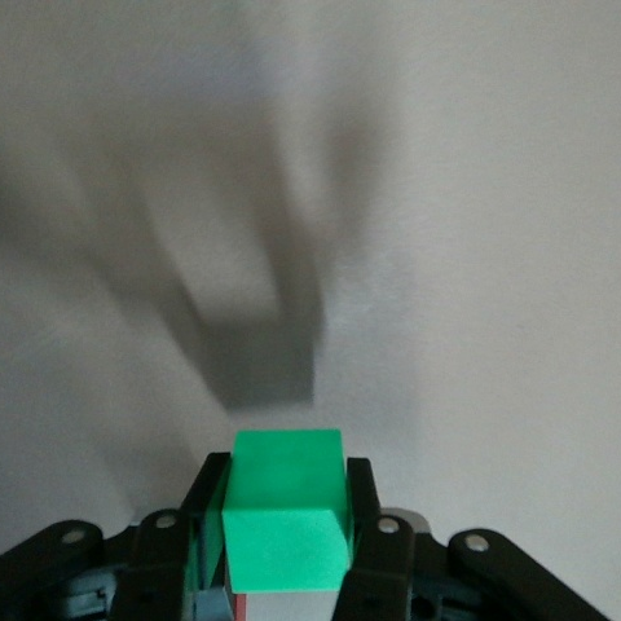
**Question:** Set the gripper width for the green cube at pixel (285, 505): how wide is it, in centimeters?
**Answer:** roughly 3.2 cm

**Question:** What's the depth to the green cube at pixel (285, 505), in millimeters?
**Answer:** 130 mm, roughly.

